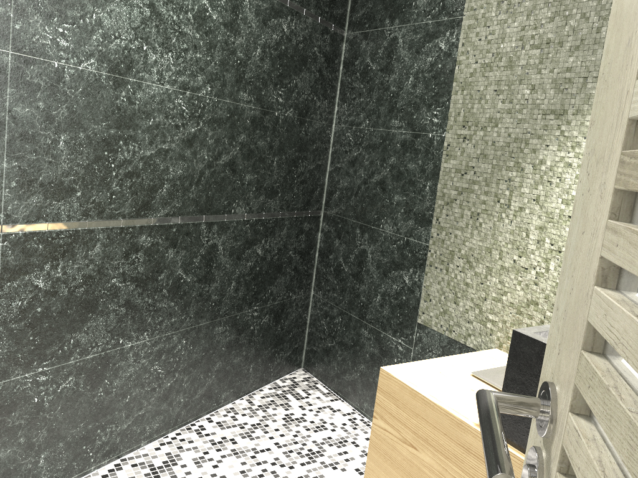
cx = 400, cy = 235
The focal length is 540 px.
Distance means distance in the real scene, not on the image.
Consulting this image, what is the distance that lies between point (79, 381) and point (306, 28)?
2068mm

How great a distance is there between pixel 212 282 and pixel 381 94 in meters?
1.37

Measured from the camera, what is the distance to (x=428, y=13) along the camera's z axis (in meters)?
2.78

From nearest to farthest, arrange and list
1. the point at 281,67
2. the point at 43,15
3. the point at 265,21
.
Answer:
the point at 43,15, the point at 265,21, the point at 281,67

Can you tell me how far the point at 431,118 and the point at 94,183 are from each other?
5.04ft

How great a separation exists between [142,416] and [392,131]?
6.12ft

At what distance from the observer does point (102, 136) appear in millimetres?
2027

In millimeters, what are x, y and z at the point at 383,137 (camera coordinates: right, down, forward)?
(-96, -548, 3050)

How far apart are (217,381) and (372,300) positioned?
93 centimetres

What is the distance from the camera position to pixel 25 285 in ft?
6.15

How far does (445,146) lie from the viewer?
266cm

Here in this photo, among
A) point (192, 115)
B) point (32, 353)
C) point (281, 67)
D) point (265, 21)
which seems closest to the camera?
point (32, 353)

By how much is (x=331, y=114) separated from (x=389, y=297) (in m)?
1.24

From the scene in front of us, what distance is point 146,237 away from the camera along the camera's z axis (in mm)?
2296

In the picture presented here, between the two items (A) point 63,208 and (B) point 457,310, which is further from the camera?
(B) point 457,310

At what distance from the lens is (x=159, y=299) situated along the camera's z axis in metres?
2.43

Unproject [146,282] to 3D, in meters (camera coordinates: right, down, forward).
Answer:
(-1.09, 0.20, 2.34)

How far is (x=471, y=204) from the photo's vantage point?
2518 mm

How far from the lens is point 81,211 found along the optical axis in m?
2.01

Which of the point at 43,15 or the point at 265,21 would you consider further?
the point at 265,21

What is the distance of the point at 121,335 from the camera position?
7.47 feet

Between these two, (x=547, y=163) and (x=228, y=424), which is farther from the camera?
(x=228, y=424)

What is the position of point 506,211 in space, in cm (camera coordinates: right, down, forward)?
(46, -10, 235)
